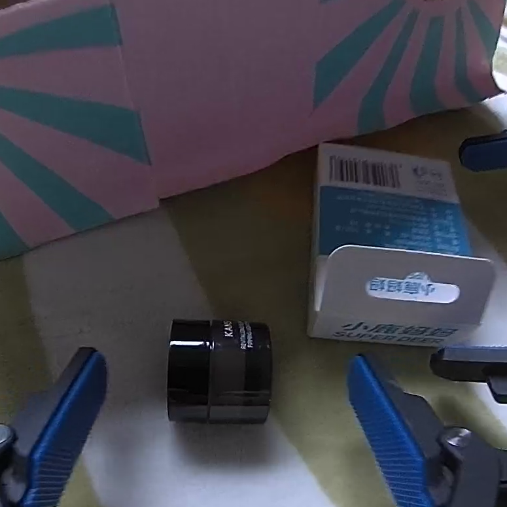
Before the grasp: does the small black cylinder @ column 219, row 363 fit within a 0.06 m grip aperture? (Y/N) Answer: Y
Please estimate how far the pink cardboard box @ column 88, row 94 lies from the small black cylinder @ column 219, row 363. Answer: about 0.099 m
